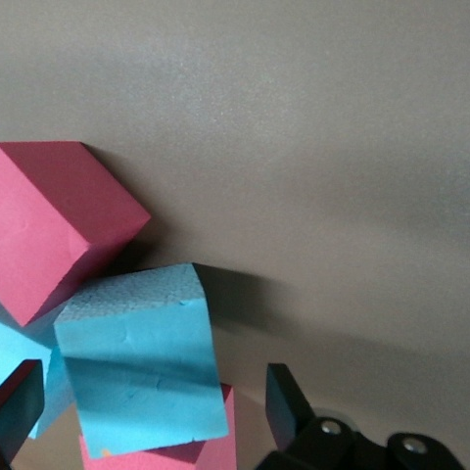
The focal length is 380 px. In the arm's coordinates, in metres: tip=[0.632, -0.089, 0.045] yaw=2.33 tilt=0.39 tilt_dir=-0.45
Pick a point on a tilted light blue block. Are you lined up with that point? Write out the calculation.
Tilted light blue block: at (142, 358)
Going straight down, the gripper lands at: (155, 382)
Gap right in the image ~ 0.001 m
Gap up in the image ~ 0.018 m
Image right, in the arm's axes = (cos(yaw), sin(yaw)) = (cos(2.33), sin(2.33)) = (-0.688, 0.725)
Image up, in the arm's axes = (-sin(yaw), cos(yaw)) = (-0.725, -0.688)
Move = gap right * image right + gap up * image up = 0.001 * (-0.688, 0.725) + 0.018 * (-0.725, -0.688) = (-0.014, -0.012) m
Goal = tip + move = (0.632, -0.089) + (-0.014, -0.012) = (0.618, -0.101) m
Length of the move = sqrt((-0.014)**2 + (-0.012)**2) = 0.018 m
Lined up (within 0.02 m)? 0.018 < 0.02, so yes
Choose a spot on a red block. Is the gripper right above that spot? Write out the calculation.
Red block: at (206, 454)
Going straight down, the gripper lands at: (155, 382)
Gap right in the image ~ 0.021 m
Gap up in the image ~ -0.036 m
Image right, in the arm's axes = (cos(yaw), sin(yaw)) = (cos(2.33), sin(2.33)) = (-0.688, 0.725)
Image up, in the arm's axes = (-sin(yaw), cos(yaw)) = (-0.725, -0.688)
Move = gap right * image right + gap up * image up = 0.021 * (-0.688, 0.725) + (-0.036) * (-0.725, -0.688) = (0.012, 0.040) m
Goal = tip + move = (0.632, -0.089) + (0.012, 0.040) = (0.644, -0.049) m
Length of the move = sqrt(0.012**2 + 0.040**2) = 0.042 m
Lined up (within 0.02 m)? 0.042 >= 0.02, so no
